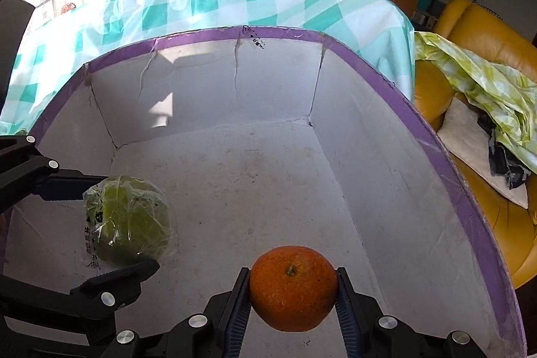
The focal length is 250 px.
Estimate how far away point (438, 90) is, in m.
0.680
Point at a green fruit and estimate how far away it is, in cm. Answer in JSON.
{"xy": [126, 211], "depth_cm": 11.1}
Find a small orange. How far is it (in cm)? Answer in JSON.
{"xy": [292, 280], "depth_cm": 9.8}
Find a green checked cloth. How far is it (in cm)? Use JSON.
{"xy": [356, 17], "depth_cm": 20.7}
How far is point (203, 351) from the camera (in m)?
0.065
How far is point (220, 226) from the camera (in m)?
0.203
